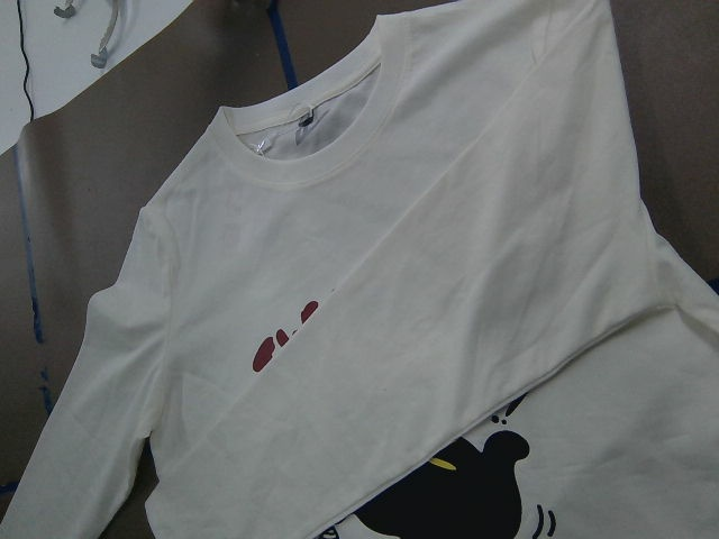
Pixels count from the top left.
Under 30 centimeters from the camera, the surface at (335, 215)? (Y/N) N
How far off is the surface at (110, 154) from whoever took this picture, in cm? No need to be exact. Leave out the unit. 56
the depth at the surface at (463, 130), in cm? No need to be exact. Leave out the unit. 38
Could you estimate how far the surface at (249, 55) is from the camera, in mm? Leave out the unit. 477
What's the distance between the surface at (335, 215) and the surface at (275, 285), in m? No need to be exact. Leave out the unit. 0.08
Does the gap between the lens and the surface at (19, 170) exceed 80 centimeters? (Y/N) N
